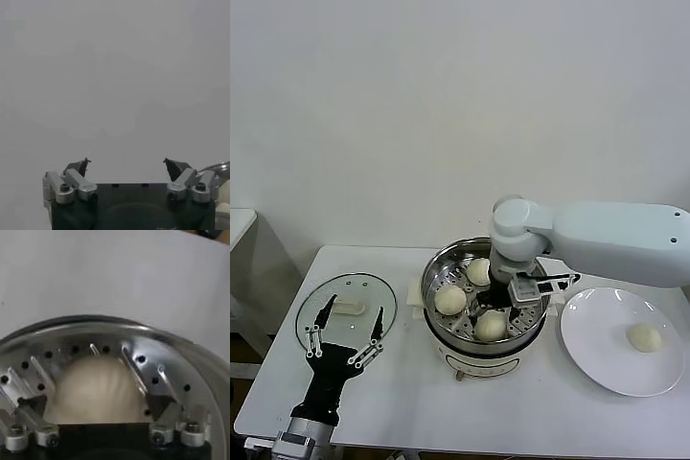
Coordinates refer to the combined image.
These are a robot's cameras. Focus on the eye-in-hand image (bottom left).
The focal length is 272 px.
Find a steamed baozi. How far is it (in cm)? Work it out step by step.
Position in the image: (92, 389)
Endpoints: (56, 390), (137, 388)
Size in the image = √((137 - 56)² + (390 - 388)²) = 81 px
Actual size ≈ 6.9 cm
Depth = focal length · actual size / size in the image = 272 · 6.9 / 81 = 23.2 cm
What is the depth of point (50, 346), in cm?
23.2
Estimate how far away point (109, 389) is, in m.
0.23
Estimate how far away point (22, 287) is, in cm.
37.4
